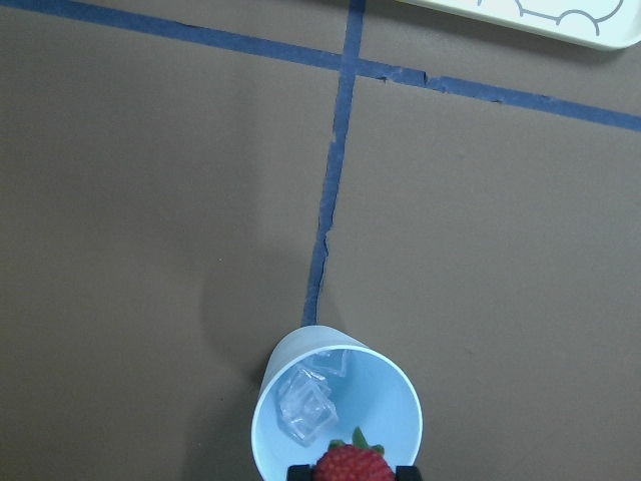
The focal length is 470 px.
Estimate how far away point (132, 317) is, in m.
0.268
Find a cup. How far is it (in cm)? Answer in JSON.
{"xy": [375, 398], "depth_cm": 25.5}
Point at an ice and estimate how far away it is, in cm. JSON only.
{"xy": [307, 410], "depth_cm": 27.0}
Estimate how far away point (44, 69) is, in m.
0.254
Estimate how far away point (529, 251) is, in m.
0.302
